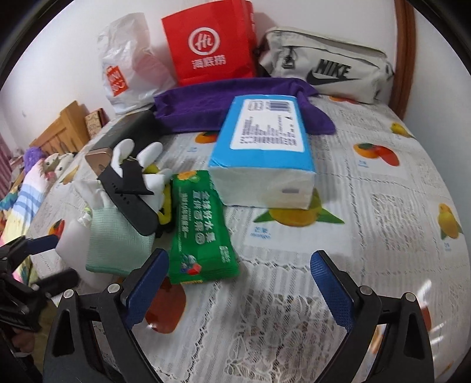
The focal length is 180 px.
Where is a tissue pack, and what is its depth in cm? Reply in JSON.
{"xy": [260, 164], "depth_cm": 13.8}
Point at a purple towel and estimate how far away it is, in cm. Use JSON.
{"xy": [175, 115], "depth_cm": 27.2}
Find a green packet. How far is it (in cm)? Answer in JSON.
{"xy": [202, 254], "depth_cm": 14.3}
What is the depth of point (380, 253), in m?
0.129
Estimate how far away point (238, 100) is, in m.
0.222
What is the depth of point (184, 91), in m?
0.408
